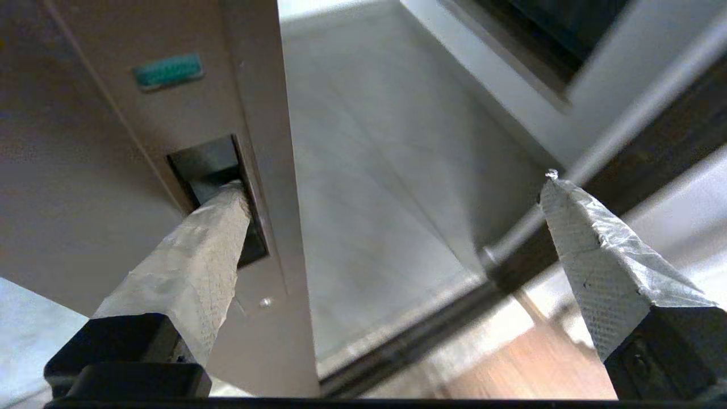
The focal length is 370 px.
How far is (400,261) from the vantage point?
1.256 meters

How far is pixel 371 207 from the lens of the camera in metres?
1.348

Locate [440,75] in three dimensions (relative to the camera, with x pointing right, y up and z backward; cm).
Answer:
(36.1, 62.6, -172.0)

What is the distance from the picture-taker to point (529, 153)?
153.1 cm

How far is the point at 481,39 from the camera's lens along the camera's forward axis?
4.839 feet

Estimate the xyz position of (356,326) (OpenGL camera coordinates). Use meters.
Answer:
(-0.021, -0.363, -1.139)

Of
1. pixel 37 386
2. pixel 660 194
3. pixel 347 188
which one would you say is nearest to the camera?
pixel 660 194

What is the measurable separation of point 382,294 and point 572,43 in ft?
3.593

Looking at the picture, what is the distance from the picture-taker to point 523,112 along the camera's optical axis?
57.23 inches

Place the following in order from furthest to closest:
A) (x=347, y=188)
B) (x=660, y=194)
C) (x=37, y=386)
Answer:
(x=347, y=188) → (x=37, y=386) → (x=660, y=194)

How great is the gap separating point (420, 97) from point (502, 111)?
36.0cm

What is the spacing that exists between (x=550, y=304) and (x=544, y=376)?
20.6cm

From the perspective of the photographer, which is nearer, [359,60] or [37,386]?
[37,386]

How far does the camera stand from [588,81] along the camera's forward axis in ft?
3.914

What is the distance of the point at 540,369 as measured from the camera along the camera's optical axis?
1066 millimetres

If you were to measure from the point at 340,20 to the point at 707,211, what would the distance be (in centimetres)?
168.6

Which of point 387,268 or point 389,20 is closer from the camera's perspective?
point 387,268

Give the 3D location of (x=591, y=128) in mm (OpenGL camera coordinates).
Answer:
(782, 277, -1251)

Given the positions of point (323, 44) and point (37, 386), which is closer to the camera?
point (37, 386)

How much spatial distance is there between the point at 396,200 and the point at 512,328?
22.75 inches

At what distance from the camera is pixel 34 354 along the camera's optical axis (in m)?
1.007

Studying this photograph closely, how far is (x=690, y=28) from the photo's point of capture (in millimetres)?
920

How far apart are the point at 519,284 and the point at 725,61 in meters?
0.715
